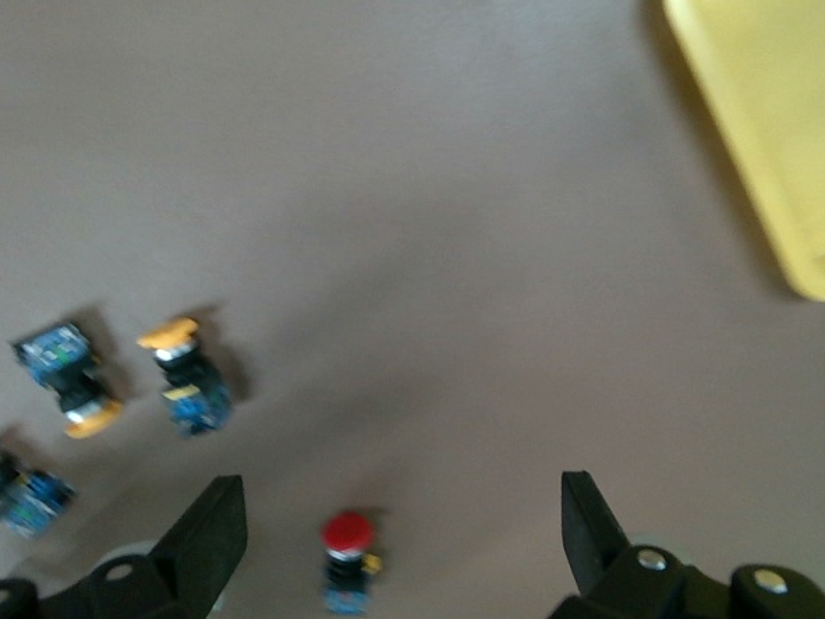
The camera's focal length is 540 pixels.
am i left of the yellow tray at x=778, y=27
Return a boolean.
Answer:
true
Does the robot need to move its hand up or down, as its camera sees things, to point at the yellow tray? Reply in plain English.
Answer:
Nudge it up.
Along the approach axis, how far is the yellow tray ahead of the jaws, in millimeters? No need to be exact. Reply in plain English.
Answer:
Around 204 mm forward.
